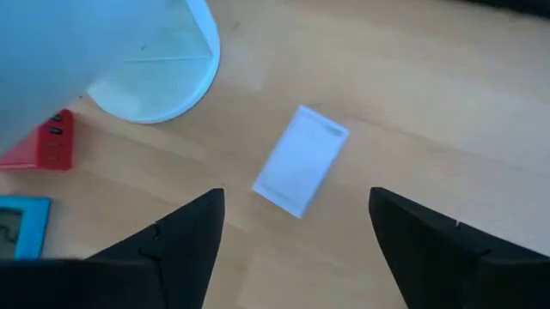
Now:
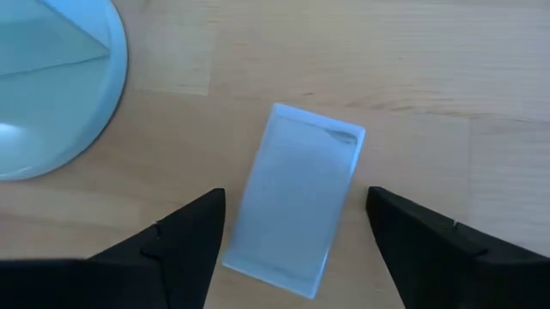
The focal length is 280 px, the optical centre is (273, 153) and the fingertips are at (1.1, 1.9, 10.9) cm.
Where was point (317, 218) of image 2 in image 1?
[312, 175]
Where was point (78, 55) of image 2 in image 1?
[194, 54]
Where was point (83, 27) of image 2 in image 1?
[206, 38]
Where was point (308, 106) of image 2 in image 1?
[319, 111]
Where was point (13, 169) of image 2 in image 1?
[142, 116]
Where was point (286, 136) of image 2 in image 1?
[303, 124]
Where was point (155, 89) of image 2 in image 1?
[232, 83]
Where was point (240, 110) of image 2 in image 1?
[277, 104]
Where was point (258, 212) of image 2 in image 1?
[278, 165]
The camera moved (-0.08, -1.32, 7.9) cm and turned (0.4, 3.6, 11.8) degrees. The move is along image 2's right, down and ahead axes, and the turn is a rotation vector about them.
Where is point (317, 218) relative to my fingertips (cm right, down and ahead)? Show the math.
Match in image 1: (312, 175)
Lens distortion: small
Without the rotation = (312, 175) rotated by (-0.4, -3.6, -11.8) degrees = (298, 170)
Disparity in y = 170 - 218 = -48 px
Pixels from centre = 170 - 153 = 17 px
Depth = (focal length × move down - pixels from centre × move ahead) / disparity = (280 × (-1.32) - 17 × 7.9) / (-48) = (-369.6 - 134.3) / (-48) = -503.9 / (-48) = 10.5 cm
Right of the camera = (x - centre x) × depth / focal length = (317 - 273) × 10.5 / 280 = 1.6 cm
Down from the camera = (y - centre y) × depth / focal length = (218 - 153) × 10.5 / 280 = 2.4 cm
From the fingertips = (right, down, depth) - fingertips = (1.6, 2.4, 10.5) - (1.1, 1.9, 10.9) = (0.5, 0.5, -0.4) cm
Between the fingers? yes
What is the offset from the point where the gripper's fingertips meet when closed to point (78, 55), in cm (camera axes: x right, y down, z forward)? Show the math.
Match in image 1: (194, 54)
Lens distortion: small
Without the rotation = (194, 54) rotated by (-0.4, -3.6, -11.8) degrees = (156, 74)
Disparity in x = 156 - 78 = 78 px
Pixels from centre = 156 - 273 = -117 px
Depth = (focal length × move right - pixels from centre × move ahead) / disparity = (280 × (-0.08) - (-117) × 7.9) / 78 = (-22.4 - (-924.3)) / 78 = 901.9 / 78 = 11.6 cm
Right of the camera = (x - centre x) × depth / focal length = (78 - 273) × 11.6 / 280 = -8.1 cm
Down from the camera = (y - centre y) × depth / focal length = (55 - 153) × 11.6 / 280 = -4.1 cm
From the fingertips = (right, down, depth) - fingertips = (-8.1, -4.1, 11.6) - (1.1, 1.9, 10.9) = (-9.2, -6.0, 0.7) cm
Between the fingers? no
